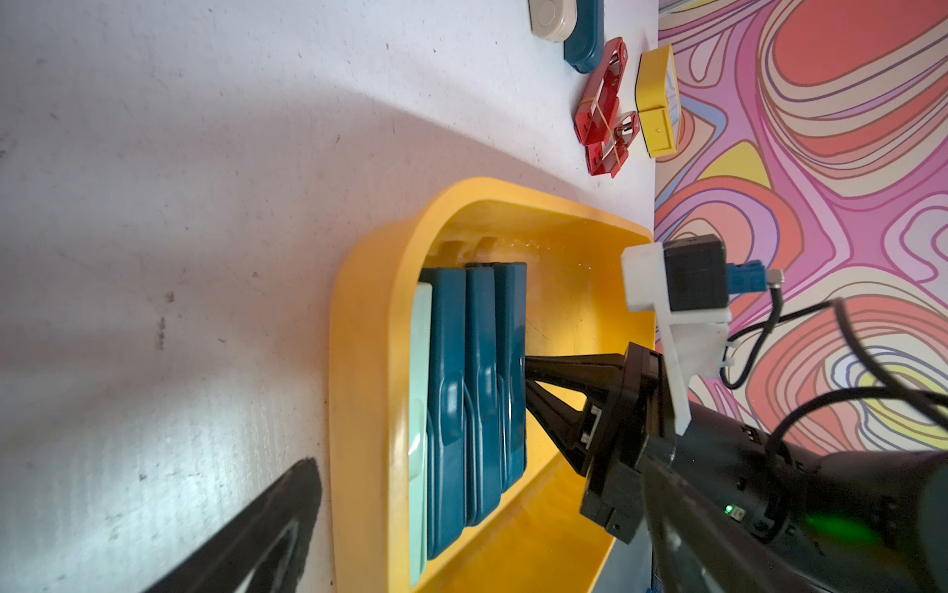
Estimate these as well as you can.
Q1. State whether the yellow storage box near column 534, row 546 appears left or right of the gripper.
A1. right

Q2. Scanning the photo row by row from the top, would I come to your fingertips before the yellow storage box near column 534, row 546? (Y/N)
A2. Y

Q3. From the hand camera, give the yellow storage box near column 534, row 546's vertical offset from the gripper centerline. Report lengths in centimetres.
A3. 18.7 down

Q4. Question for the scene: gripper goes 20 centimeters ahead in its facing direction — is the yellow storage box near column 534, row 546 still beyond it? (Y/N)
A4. N

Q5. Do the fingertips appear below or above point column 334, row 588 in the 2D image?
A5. above

